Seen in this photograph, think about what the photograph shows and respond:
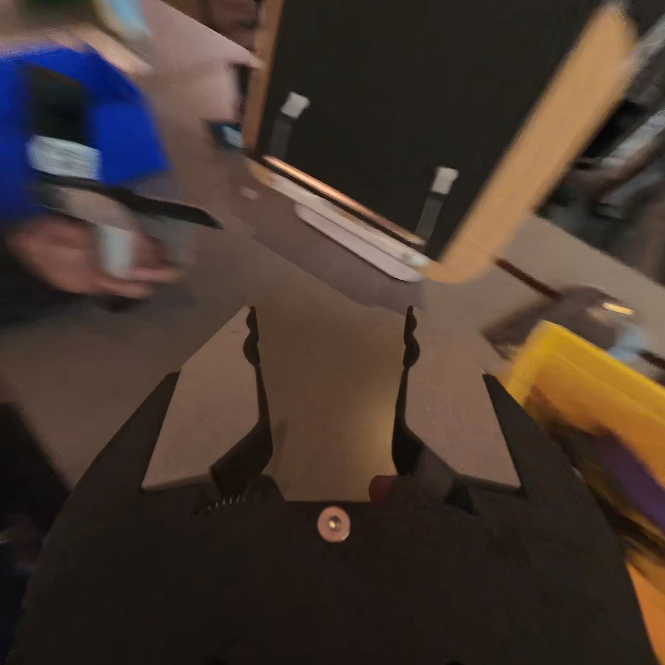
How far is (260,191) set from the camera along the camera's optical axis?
1.570 feet

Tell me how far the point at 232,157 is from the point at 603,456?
66.6 centimetres

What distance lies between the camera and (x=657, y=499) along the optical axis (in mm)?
224

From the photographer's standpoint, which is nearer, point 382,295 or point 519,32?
point 519,32

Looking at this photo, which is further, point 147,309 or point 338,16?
point 147,309

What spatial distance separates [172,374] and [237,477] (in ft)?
0.135

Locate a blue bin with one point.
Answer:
[94,109]

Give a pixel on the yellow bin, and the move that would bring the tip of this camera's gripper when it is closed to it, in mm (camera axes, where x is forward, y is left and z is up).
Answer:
[575,396], offset (147, -262, -83)

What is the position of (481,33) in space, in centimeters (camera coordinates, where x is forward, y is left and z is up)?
(24.1, -12.8, 25.8)

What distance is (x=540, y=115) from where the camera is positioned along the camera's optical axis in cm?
24.2

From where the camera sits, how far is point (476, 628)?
39 mm

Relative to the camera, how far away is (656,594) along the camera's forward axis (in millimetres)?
239

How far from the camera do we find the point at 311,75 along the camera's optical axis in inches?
12.00

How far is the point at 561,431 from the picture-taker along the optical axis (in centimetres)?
31.4

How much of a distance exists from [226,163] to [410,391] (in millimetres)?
573

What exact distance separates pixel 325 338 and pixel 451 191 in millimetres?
215

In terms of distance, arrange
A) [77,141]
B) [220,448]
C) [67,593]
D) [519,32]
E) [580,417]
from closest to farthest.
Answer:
[67,593] → [220,448] → [519,32] → [77,141] → [580,417]

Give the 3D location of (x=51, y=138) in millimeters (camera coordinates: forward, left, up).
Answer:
(248, 250, 173)

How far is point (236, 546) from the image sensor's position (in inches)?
1.84
